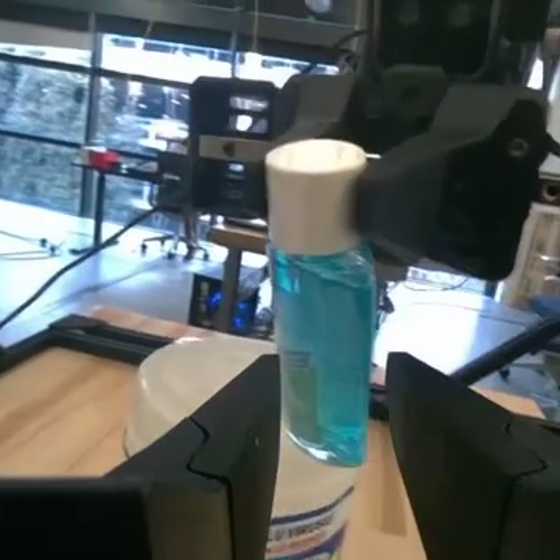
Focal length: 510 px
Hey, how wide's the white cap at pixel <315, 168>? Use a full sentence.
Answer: The span of the white cap at pixel <315, 168> from edge to edge is 0.7 inches.
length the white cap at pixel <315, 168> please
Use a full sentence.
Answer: The maximum extent of the white cap at pixel <315, 168> is roughly 1.1 inches.
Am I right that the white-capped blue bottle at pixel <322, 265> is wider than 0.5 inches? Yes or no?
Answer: yes
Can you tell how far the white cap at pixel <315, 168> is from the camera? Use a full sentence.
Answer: The white cap at pixel <315, 168> appears at a camera distance of 4.2 inches.
